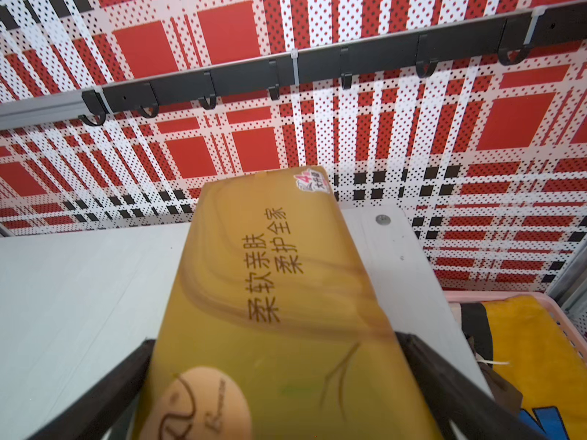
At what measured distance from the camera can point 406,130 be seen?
380mm

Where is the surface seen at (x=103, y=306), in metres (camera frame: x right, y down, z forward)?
(-0.153, 0.065, 0.189)

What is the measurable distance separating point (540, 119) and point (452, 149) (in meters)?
0.105

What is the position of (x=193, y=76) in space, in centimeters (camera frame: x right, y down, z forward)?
(-12.6, -16.7, 29.7)

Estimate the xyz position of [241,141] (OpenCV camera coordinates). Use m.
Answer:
(-0.085, -0.120, 0.400)

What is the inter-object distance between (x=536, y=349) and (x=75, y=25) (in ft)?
2.504

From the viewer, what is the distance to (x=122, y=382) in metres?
0.069

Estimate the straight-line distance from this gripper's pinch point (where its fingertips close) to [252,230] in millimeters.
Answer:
49

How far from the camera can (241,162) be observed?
424 millimetres

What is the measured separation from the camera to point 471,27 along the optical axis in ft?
0.880

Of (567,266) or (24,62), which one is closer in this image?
(24,62)

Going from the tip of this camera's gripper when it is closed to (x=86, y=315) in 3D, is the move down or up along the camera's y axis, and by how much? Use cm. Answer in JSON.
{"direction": "down", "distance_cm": 2.1}

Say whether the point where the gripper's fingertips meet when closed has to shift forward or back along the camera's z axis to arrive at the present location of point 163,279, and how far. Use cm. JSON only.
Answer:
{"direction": "forward", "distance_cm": 10.8}

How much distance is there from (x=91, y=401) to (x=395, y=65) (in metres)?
0.358

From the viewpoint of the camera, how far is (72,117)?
334mm

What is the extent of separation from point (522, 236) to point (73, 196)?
0.870m

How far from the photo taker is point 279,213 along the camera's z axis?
0.396 ft

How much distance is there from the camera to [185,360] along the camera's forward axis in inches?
2.83

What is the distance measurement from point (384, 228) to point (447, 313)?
0.246 feet

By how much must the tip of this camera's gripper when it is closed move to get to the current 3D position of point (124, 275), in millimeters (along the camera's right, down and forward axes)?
(-146, -3, 115)

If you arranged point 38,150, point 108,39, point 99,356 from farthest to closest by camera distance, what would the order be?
1. point 38,150
2. point 108,39
3. point 99,356

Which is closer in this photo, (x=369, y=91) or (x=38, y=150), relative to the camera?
(x=369, y=91)

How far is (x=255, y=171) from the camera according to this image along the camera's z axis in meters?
0.433

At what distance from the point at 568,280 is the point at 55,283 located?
80.4cm

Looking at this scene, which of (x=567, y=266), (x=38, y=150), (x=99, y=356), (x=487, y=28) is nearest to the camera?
(x=99, y=356)

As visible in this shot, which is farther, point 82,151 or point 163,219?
point 163,219

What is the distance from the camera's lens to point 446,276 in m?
0.555
